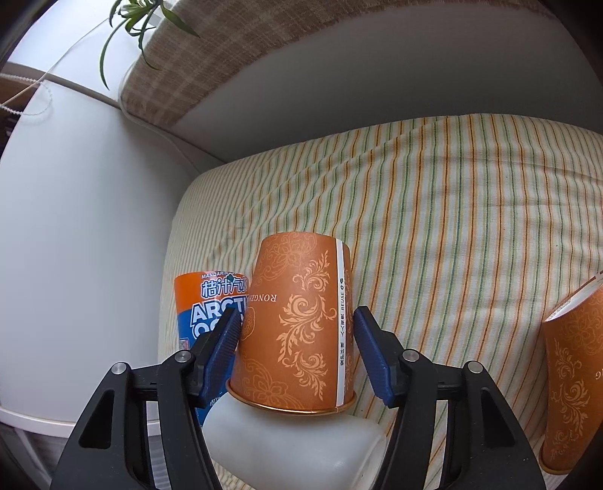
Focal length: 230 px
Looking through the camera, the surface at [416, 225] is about 12.6 cm away.
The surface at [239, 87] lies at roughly 23.2 cm from the camera.
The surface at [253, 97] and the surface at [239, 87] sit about 2.4 cm from each other.
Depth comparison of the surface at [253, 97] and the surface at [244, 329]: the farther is the surface at [253, 97].
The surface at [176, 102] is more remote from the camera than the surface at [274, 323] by 16.8 cm.
